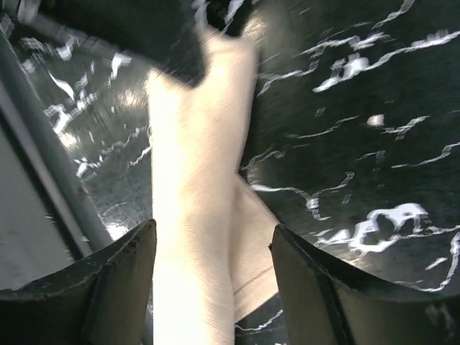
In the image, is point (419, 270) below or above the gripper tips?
below

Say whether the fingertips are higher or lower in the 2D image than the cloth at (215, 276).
higher

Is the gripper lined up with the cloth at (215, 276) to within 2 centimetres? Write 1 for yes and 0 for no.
0

